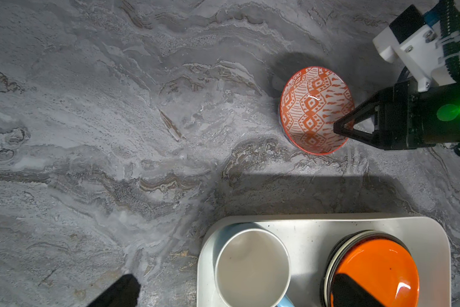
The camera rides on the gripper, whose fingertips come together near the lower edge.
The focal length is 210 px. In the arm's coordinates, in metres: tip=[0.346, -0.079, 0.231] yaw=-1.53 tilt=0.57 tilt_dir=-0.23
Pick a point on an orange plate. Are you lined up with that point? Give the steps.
Orange plate: pixel (378, 263)
Where the gripper would land: (209, 217)
Offset right in the image ≈ 0.260 m
Offset up in the image ≈ -0.069 m
Image right, in the arm's axes = (cos(yaw), sin(yaw)) = (cos(-1.53), sin(-1.53)) = (0.041, -0.999)
Image up, in the arm's axes = (-sin(yaw), cos(yaw)) = (0.999, 0.041)
Move = offset right × image right + offset up × image up = 0.260 × (0.041, -0.999) + (-0.069) × (0.999, 0.041) = (-0.058, -0.263) m
Target = tip + move = (0.346, -0.079) + (-0.058, -0.263) = (0.288, -0.342) m
Distance to move = √((-0.058)² + (-0.263)²) = 0.269 m
Lined up (within 0.02 m)? 0.269 ≥ 0.02, so no
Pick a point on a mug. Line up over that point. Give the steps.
Mug: pixel (250, 253)
Where the gripper would land: (209, 217)
Offset right in the image ≈ 0.060 m
Offset up in the image ≈ -0.048 m
Image right, in the arm's axes = (cos(yaw), sin(yaw)) = (cos(-1.53), sin(-1.53)) = (0.041, -0.999)
Image up, in the arm's axes = (-sin(yaw), cos(yaw)) = (0.999, 0.041)
Move = offset right × image right + offset up × image up = 0.060 × (0.041, -0.999) + (-0.048) × (0.999, 0.041) = (-0.045, -0.062) m
Target = tip + move = (0.346, -0.079) + (-0.045, -0.062) = (0.301, -0.141) m
Distance to move = √((-0.045)² + (-0.062)²) = 0.077 m
Lined up before moving (within 0.02 m)? 0.077 ≥ 0.02, so no
